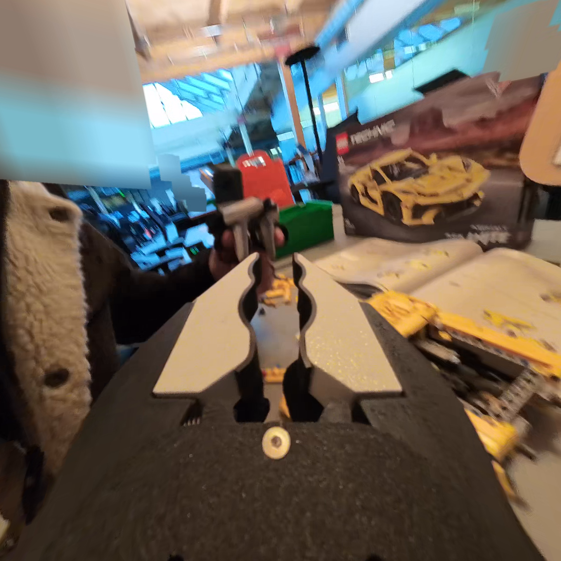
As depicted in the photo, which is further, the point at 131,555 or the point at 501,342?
the point at 501,342

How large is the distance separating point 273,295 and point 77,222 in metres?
0.327

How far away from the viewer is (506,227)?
37.5cm

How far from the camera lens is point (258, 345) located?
35.7 centimetres

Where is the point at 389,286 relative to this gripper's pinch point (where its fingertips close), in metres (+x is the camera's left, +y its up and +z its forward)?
(-0.160, -0.023, 0.191)

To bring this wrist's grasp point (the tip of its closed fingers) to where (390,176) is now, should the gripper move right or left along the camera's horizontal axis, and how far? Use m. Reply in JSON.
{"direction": "right", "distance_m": 0.239}

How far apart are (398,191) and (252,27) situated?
5.506 meters

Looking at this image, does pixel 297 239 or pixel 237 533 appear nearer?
pixel 237 533

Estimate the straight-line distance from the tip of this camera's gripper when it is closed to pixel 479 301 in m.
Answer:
0.277

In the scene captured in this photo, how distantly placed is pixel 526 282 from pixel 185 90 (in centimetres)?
659.9

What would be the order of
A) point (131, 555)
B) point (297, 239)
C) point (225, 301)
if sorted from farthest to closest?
point (297, 239), point (225, 301), point (131, 555)

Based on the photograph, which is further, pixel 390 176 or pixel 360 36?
pixel 360 36

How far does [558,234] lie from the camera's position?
0.392 m

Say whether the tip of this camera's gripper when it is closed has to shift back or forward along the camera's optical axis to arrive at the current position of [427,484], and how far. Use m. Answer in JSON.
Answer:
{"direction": "back", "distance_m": 0.108}

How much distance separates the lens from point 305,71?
2570mm

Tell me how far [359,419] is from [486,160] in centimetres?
48.1

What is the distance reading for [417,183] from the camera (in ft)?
1.531

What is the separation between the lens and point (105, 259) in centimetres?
35.0

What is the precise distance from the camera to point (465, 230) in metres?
0.426

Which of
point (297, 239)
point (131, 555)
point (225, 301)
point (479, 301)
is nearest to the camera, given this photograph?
point (131, 555)

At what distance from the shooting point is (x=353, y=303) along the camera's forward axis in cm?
9.4

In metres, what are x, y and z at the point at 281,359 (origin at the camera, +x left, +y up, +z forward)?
(-0.002, -0.106, 0.315)

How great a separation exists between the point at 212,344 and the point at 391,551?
2.36 inches

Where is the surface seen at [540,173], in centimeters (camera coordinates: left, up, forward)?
(-32.5, 13.3, 29.3)

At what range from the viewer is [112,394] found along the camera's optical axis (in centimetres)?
6.2

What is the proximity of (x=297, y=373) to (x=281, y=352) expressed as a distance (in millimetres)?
60

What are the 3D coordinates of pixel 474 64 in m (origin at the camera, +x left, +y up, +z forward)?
(-2.590, 2.883, 3.144)
